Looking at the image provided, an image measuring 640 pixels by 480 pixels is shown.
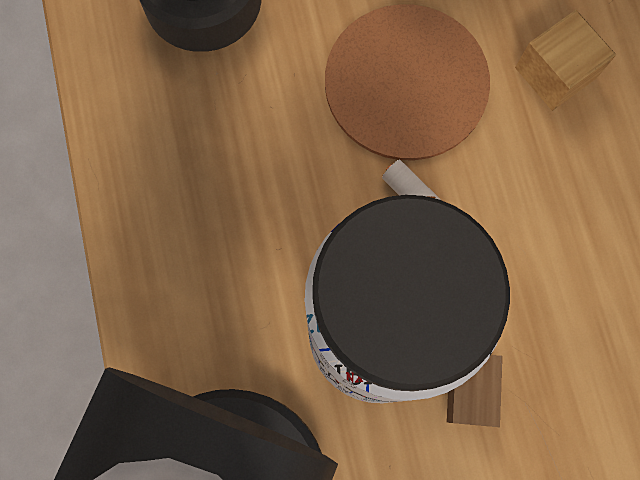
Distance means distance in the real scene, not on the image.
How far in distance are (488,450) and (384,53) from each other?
0.227 metres

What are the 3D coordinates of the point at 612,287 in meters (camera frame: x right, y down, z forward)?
(0.159, 0.026, 0.414)

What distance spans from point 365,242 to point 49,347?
856 millimetres

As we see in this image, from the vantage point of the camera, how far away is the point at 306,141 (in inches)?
16.99

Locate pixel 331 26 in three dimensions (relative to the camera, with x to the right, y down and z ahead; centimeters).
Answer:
(0.7, -12.6, 44.7)

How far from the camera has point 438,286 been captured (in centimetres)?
26.0

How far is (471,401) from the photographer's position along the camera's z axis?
38.2 cm

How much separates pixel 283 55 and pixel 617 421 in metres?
0.273

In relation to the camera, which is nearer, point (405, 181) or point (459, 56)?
point (405, 181)

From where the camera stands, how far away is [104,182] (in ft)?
1.398

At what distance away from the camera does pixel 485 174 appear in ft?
1.403

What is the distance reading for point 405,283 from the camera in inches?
10.24

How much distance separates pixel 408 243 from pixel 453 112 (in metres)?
0.189

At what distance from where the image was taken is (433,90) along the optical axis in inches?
17.10

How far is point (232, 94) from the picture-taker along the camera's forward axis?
0.438 meters

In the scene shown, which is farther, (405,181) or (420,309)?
(405,181)

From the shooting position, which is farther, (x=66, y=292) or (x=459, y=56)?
(x=66, y=292)
